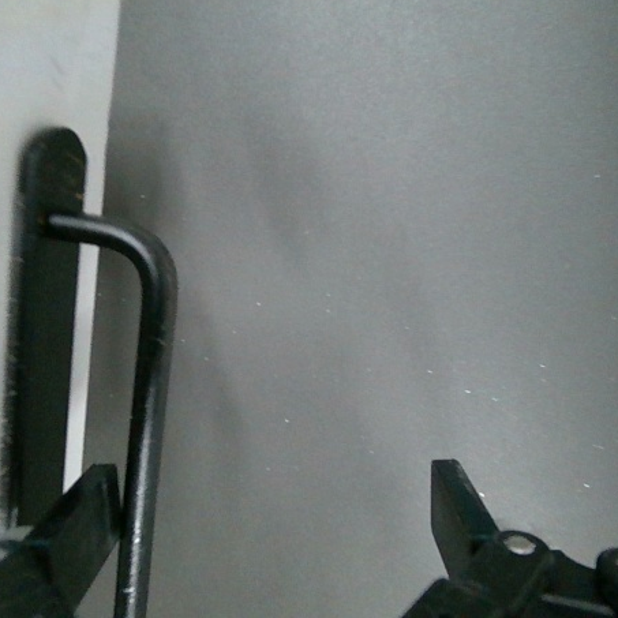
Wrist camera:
how far is the hand from the black bar handle at 152,400 at the finger tips
Use millimetres. Reply in plain English.
Answer:
The distance from the fingertips to the black bar handle at 152,400 is 54 millimeters.
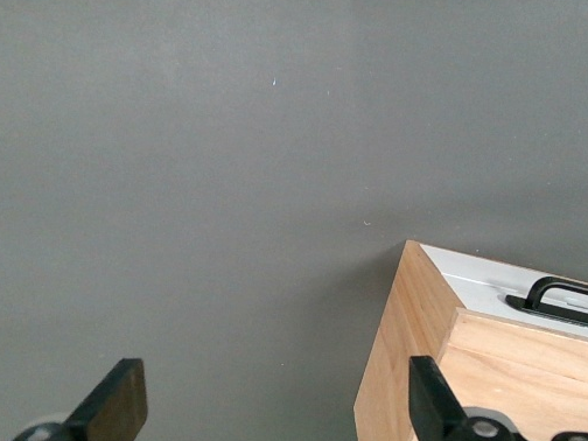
how far is the hand from the box at 393,369 at the finger tips
Use millimetres. Reply in plain English.
Answer:
The distance from the fingertips to the box at 393,369 is 360 millimeters.
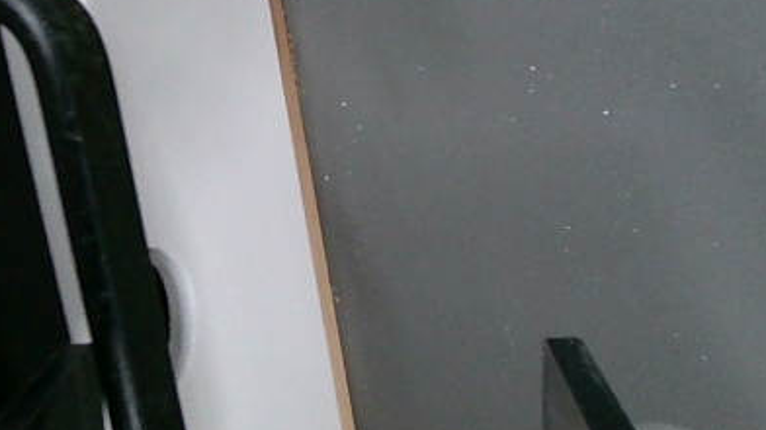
how far is the hand from the black bar handle at 106,212 at the finger tips
Use millimetres. Reply in plain English.
Answer:
The distance from the fingertips to the black bar handle at 106,212 is 67 millimeters.
